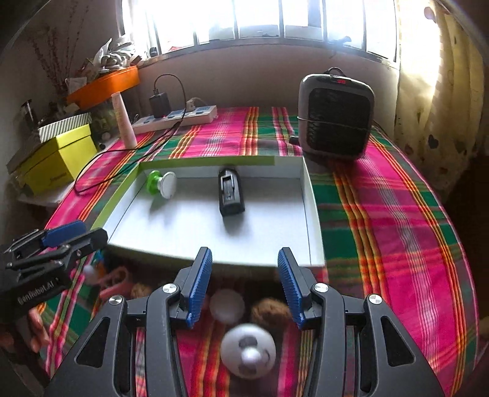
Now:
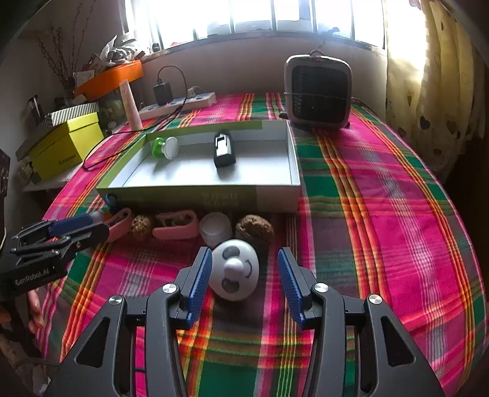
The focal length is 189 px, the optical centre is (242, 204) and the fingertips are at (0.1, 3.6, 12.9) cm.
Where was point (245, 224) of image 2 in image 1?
[263, 312]
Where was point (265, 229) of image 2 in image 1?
[284, 317]
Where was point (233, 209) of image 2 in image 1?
[245, 279]
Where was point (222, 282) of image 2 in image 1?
[239, 367]
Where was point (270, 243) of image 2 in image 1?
[287, 324]
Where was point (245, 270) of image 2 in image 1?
[263, 359]
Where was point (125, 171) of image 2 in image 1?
[119, 208]
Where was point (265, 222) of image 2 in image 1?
[284, 309]
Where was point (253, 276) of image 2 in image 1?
[271, 363]
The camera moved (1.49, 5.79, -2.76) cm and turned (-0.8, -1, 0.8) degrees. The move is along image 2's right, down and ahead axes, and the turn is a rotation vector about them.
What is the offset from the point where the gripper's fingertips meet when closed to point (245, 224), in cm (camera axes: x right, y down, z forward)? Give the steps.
In image 1: (263, 312)
Lens distortion: too large to triangulate
Estimated depth ≈ 14.3 cm
Right of the camera = (x - centre x) × depth / focal length = (245 - 242) × 14.3 / 189 = 0.2 cm
Down from the camera = (y - centre y) × depth / focal length = (224 - 204) × 14.3 / 189 = 1.5 cm
Offset = (right, down, depth) - fingertips = (0.2, 1.5, 14.3) - (0.1, 3.6, 12.9) = (0.1, -2.1, 1.4) cm
Would closing now pinch that exact spot? no
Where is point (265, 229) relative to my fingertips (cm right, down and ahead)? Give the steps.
In image 1: (284, 317)
Lens distortion: too large to triangulate
Estimated depth ≈ 14.0 cm
Right of the camera = (x - centre x) × depth / focal length = (265 - 242) × 14.0 / 189 = 1.7 cm
Down from the camera = (y - centre y) × depth / focal length = (229 - 204) × 14.0 / 189 = 1.9 cm
Offset = (right, down, depth) - fingertips = (1.7, 1.9, 14.0) - (0.1, 3.6, 12.9) = (1.6, -1.7, 1.1) cm
Would closing now pinch that exact spot? maybe
